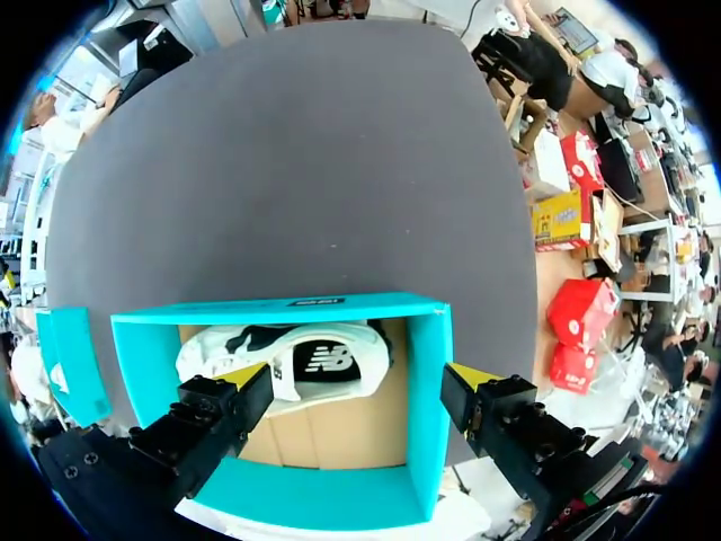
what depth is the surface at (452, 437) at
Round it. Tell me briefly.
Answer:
The z-distance from the camera to the surface at (452, 437) is 31 centimetres.
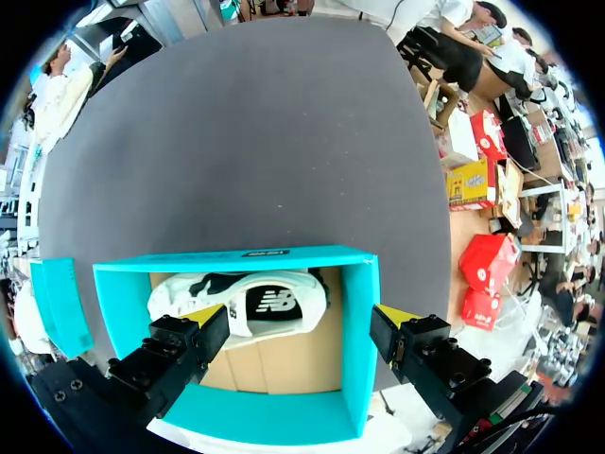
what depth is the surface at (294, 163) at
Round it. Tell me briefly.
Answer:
The z-distance from the camera to the surface at (294, 163) is 31 centimetres.
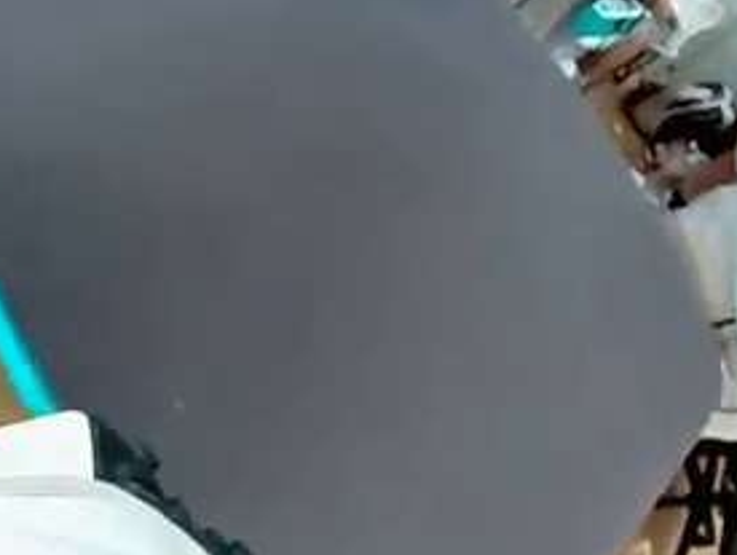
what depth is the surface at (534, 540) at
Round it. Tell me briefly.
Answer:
The z-distance from the camera to the surface at (534, 540) is 42 centimetres.
